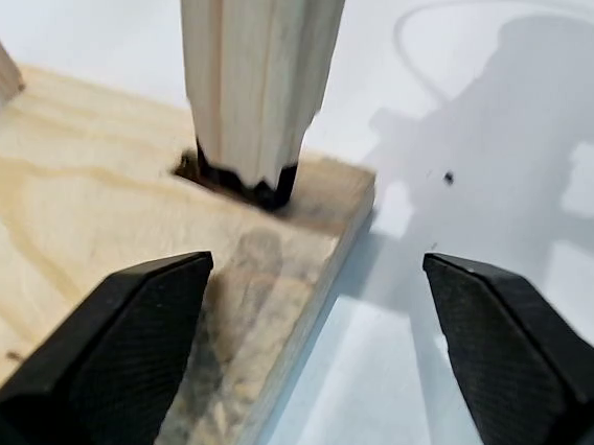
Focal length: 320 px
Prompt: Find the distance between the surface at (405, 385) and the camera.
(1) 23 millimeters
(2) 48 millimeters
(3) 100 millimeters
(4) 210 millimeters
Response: 3

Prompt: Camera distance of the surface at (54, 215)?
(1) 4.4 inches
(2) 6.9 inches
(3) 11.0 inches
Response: 1

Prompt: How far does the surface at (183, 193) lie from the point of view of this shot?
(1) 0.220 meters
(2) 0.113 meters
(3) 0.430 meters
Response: 2

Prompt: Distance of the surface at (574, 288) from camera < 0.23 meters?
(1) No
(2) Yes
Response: 2

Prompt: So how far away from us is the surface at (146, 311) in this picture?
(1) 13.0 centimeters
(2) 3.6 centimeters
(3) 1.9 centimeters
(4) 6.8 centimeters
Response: 4

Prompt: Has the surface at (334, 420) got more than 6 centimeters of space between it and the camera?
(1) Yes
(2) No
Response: 1

